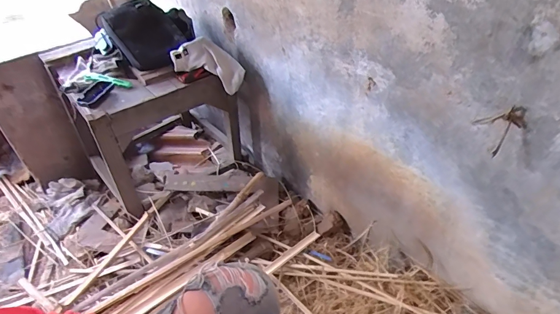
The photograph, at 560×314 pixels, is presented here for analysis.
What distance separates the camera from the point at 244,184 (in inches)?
49.40

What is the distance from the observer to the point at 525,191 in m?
0.646

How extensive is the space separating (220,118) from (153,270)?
25.50 inches

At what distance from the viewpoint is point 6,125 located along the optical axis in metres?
1.240

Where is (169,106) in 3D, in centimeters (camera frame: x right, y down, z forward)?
(-30.5, -13.9, 102.9)

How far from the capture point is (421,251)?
932mm

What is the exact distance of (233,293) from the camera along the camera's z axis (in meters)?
0.433

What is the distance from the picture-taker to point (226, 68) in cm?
107.5

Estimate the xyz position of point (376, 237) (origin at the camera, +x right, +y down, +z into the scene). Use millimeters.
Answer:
(265, 223, 1032)

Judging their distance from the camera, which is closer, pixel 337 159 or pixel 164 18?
pixel 337 159

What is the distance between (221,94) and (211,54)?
0.112 metres

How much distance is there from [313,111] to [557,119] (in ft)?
1.803

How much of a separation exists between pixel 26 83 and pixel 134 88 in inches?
17.20

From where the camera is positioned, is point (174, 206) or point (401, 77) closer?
point (401, 77)

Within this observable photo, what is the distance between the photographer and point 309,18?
83.6 centimetres

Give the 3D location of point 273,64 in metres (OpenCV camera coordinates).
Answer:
(-0.018, -0.253, 1.024)

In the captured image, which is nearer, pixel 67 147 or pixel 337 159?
pixel 337 159

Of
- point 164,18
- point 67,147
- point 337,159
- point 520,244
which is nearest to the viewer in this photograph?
point 520,244

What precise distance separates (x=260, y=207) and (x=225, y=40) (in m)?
0.526

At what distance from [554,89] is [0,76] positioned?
142.8 cm

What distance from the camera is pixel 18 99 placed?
47.88 inches

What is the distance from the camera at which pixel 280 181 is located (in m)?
1.288

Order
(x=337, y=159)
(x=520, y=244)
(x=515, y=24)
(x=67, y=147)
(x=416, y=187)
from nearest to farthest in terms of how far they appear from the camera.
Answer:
(x=515, y=24)
(x=520, y=244)
(x=416, y=187)
(x=337, y=159)
(x=67, y=147)
